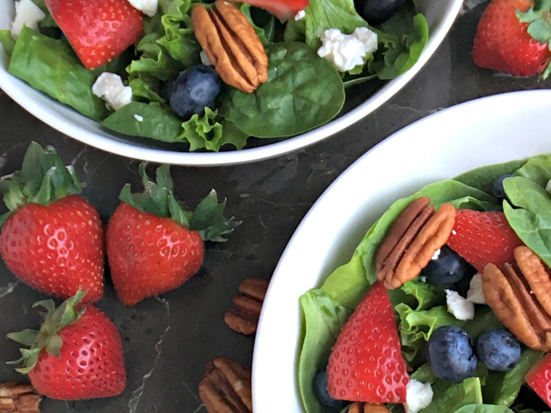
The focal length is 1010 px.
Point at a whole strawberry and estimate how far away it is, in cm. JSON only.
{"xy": [50, 228], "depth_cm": 30.7}
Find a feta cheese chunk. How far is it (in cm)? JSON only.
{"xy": [347, 47], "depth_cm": 29.7}
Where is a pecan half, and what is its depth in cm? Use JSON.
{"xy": [526, 300], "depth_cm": 28.3}
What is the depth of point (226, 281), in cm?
32.9
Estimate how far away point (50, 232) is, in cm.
30.7
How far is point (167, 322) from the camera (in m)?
0.33
